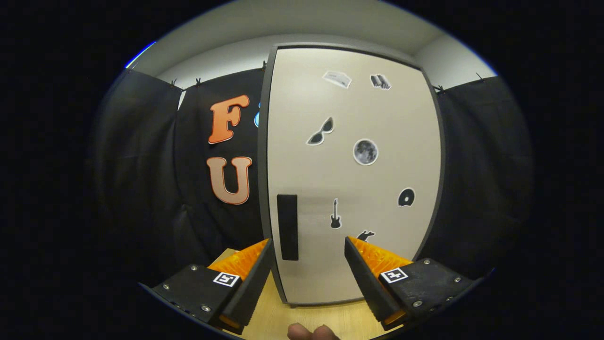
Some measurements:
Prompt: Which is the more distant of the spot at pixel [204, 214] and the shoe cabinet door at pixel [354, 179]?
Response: the spot at pixel [204, 214]

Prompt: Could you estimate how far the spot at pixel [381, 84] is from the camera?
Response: 26.9 cm

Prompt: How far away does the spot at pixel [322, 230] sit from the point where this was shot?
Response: 32.0 cm

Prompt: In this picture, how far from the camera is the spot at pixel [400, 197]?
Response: 31.0 cm

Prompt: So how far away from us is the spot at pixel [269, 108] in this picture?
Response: 28.2 cm

